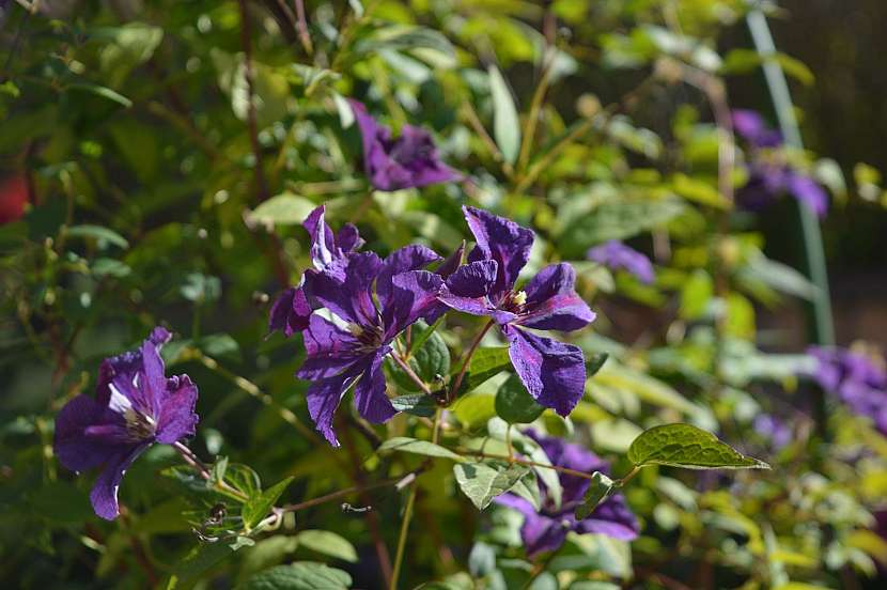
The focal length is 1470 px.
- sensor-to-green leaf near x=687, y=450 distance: 0.737 m
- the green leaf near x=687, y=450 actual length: 0.070 m
